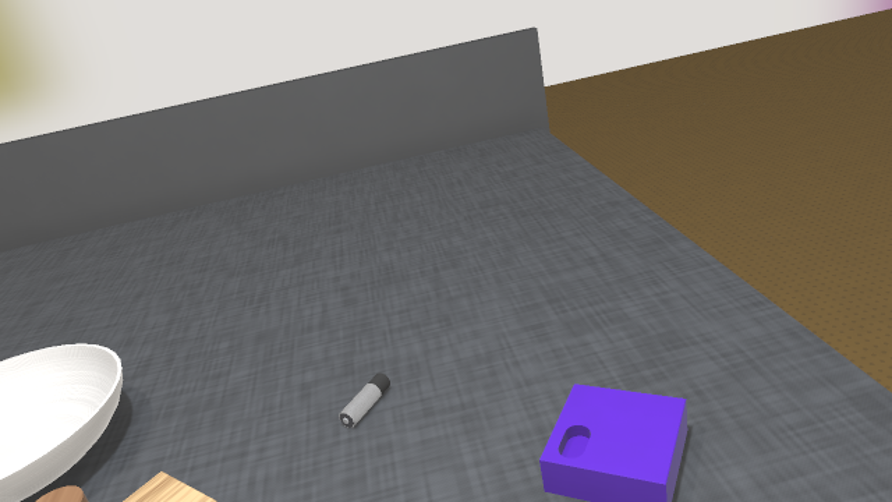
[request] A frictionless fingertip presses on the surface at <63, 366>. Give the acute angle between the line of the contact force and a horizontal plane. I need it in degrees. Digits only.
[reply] 30
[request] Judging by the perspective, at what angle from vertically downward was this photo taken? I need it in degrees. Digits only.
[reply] 65
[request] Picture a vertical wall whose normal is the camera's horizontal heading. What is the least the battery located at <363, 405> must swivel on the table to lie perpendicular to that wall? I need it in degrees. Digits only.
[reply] 34
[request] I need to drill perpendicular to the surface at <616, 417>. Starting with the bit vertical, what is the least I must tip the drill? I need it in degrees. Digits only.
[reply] 0
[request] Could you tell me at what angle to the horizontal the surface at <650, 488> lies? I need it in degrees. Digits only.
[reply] 89
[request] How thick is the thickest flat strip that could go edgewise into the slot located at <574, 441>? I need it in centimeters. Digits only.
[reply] 1.6
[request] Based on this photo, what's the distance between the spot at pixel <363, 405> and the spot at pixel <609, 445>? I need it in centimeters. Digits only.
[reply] 19.1
